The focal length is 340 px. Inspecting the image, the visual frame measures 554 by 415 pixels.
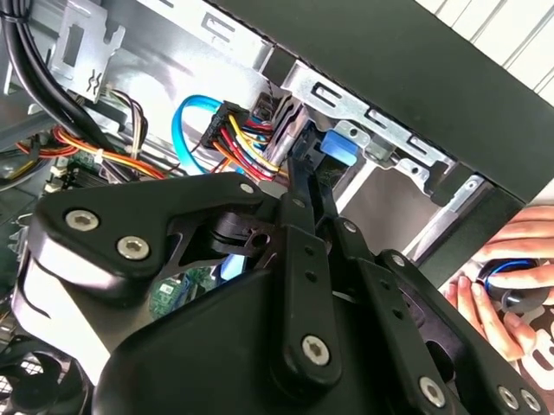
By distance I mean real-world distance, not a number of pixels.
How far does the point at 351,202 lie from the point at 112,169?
0.196 metres

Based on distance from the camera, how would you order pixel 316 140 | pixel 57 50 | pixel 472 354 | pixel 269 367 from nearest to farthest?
pixel 269 367 → pixel 472 354 → pixel 316 140 → pixel 57 50

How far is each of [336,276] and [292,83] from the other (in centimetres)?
7.5

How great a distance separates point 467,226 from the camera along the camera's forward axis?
0.157 m

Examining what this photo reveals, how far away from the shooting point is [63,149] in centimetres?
27.5

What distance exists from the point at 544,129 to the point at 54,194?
0.170 m

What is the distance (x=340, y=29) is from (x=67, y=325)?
0.391 ft

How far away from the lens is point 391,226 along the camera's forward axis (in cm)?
22.2

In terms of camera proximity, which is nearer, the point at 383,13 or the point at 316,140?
the point at 383,13

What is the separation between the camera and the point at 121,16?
0.878 feet

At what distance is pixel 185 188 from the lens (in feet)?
0.319

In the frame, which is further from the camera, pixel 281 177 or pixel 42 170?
pixel 42 170

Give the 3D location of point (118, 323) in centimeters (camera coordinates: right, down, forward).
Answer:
(-3.1, 2.3, 6.7)

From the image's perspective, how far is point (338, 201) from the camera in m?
0.174

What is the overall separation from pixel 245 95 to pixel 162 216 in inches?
9.30

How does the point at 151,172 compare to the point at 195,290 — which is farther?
the point at 195,290

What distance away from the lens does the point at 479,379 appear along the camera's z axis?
3.15 inches

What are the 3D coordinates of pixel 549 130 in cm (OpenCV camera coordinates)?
(11.0, -3.0, 13.6)

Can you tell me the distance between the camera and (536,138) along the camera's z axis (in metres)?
0.138

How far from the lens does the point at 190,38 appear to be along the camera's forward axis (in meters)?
0.276

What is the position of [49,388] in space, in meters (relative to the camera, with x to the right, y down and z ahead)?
(-0.220, 0.179, 0.330)

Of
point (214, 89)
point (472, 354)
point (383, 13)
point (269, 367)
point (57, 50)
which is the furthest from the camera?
point (214, 89)

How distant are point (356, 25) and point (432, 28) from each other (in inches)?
1.06
